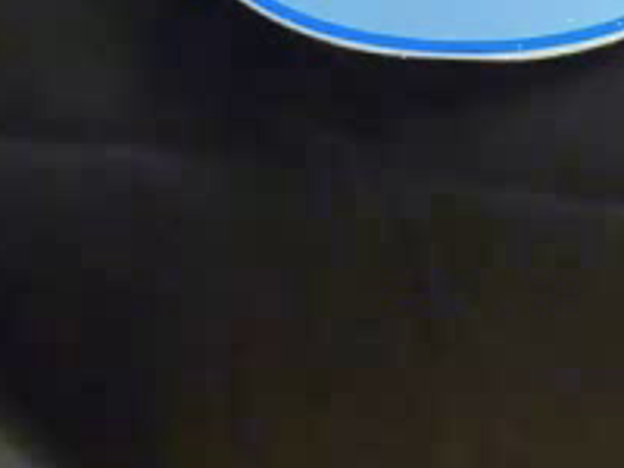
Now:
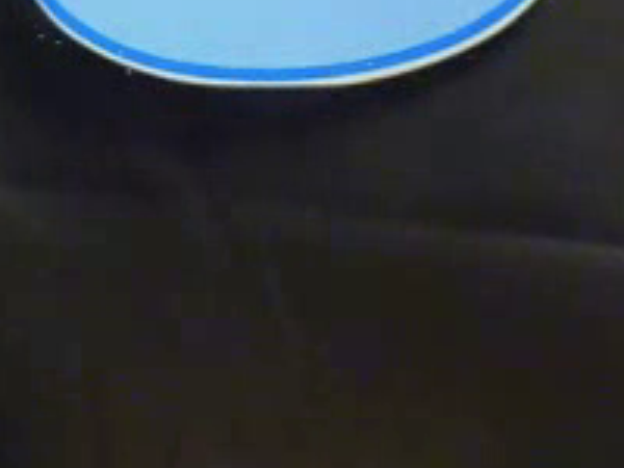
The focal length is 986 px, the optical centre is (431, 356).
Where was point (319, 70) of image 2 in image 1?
[495, 45]
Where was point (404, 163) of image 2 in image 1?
[568, 141]
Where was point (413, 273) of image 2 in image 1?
[571, 248]
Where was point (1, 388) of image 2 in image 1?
[131, 354]
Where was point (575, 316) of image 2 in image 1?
out of view
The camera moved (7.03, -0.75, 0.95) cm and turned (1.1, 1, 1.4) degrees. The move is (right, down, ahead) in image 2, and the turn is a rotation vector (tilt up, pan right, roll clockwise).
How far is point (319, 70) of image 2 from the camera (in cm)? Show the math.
In image 1: (495, 45)
Lens distortion: too large to triangulate
Depth ≈ 44.3 cm
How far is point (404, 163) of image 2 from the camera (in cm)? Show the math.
In image 1: (568, 141)
Lens distortion: too large to triangulate
Depth ≈ 46.8 cm
